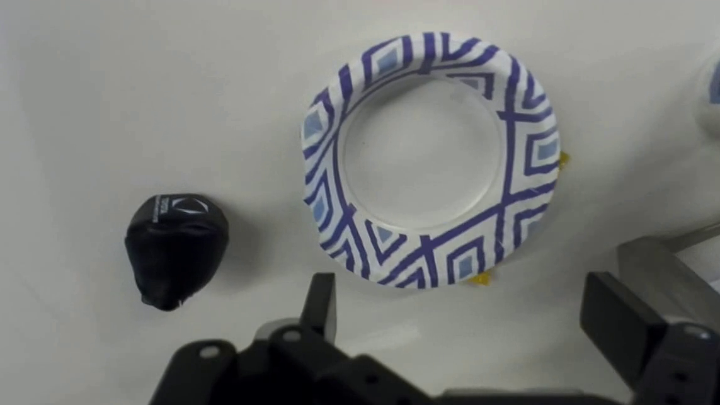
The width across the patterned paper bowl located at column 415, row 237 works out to 14 centimetres.
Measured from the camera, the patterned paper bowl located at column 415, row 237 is 31 centimetres away.
